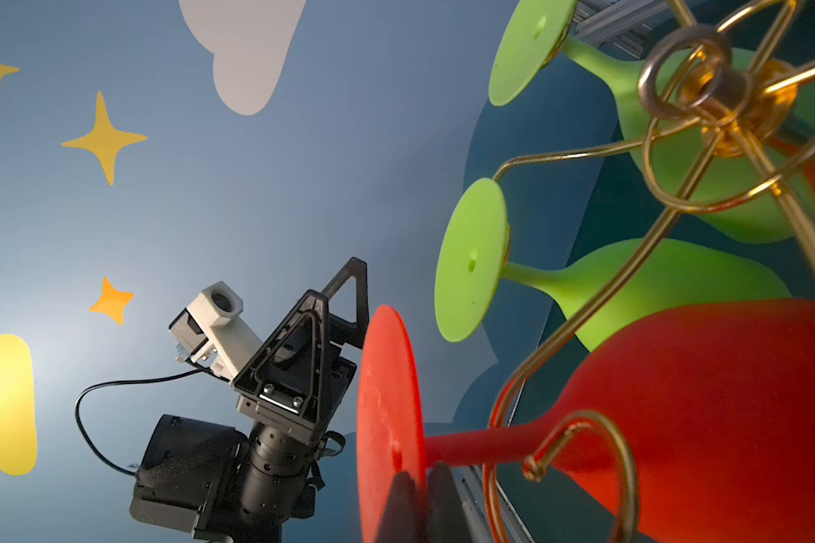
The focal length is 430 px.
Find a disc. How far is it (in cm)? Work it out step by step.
Location: (465, 279)
Edge pixels: (450, 340), (493, 181)
Size in pixels = sqrt((493 - 450)^2 + (340 - 181)^2) = 165 px
True size ≈ 7.4 cm
Distance from the camera = focal length * true size / size in pixels = 430 * 7.4 / 165 = 19.3 cm
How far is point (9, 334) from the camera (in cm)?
59.0
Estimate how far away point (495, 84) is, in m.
0.231
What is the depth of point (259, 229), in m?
0.649
